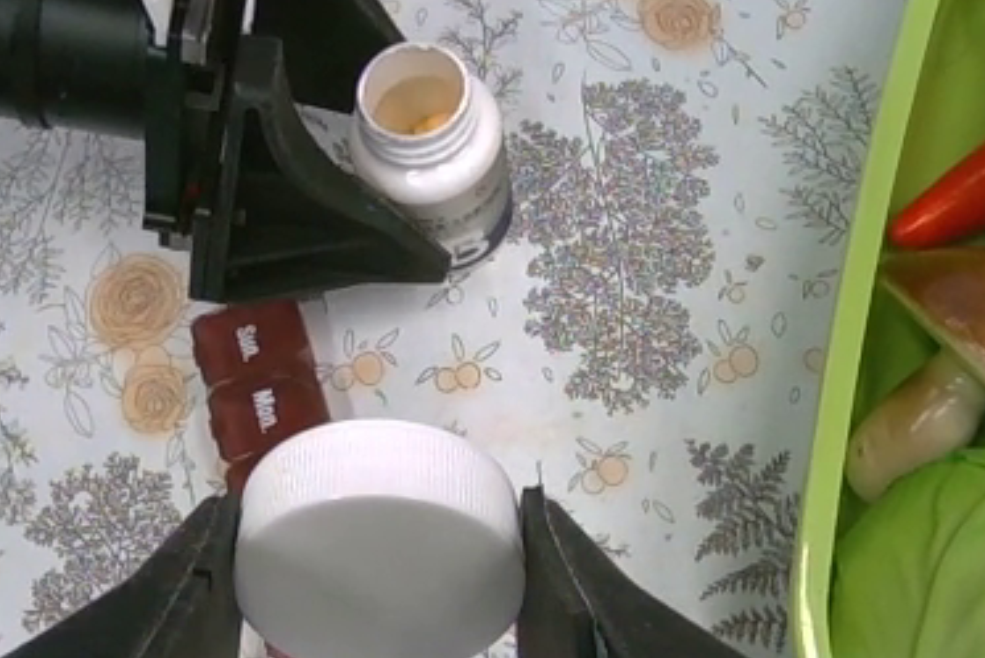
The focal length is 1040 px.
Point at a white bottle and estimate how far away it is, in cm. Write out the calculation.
Location: (429, 151)
Edge pixels: (389, 197), (490, 96)
Size in pixels = sqrt((490 - 389)^2 + (197 - 96)^2) = 143 px
True size ≈ 4.4 cm
Distance = focal length * true size / size in pixels = 1040 * 4.4 / 143 = 32.0 cm
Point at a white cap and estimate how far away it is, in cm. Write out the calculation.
Location: (381, 561)
Edge pixels: (236, 549), (521, 549)
Size in pixels = 521 - 236 = 285 px
True size ≈ 3.5 cm
Distance = focal length * true size / size in pixels = 1040 * 3.5 / 285 = 12.8 cm
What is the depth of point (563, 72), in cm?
40.3
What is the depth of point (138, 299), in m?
0.405
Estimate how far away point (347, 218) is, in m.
0.318
